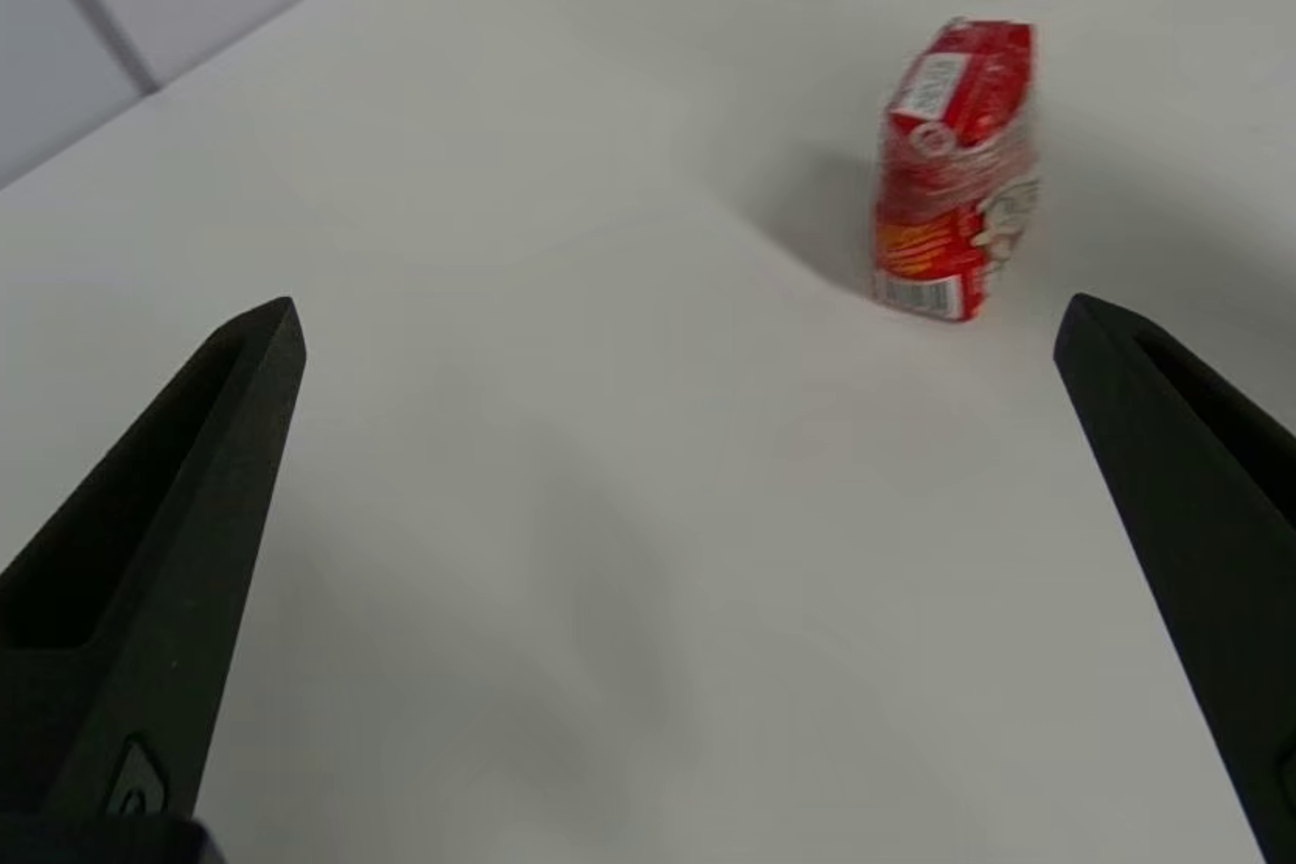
If the milk were nudged away from the picture's centre line, which way would it travel, left or right?
right

To centre the milk in the next shot, should the wrist yaw right or left?
right

